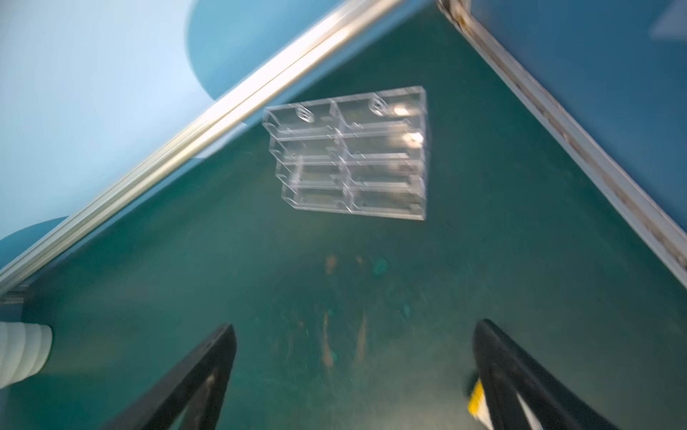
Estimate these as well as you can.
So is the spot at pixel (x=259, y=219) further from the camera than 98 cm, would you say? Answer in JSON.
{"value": false}
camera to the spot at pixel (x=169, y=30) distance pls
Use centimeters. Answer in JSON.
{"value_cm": 30.3}
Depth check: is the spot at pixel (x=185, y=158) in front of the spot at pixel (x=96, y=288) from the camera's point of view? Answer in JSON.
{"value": true}
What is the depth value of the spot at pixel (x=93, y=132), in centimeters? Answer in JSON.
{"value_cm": 38.0}
